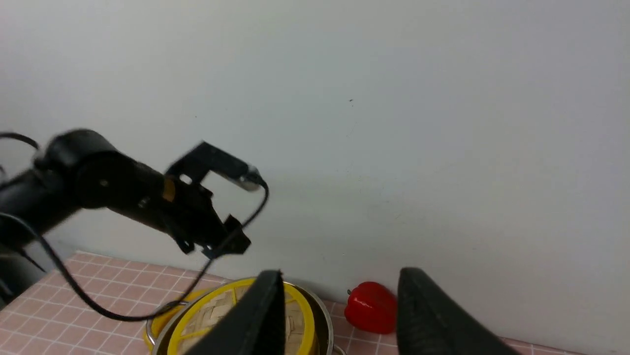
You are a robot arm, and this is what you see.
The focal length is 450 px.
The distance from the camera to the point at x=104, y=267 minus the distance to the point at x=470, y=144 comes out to 41.0 cm.
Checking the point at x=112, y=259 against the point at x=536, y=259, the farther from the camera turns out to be the point at x=112, y=259.
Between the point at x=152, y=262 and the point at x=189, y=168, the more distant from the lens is the point at x=152, y=262.
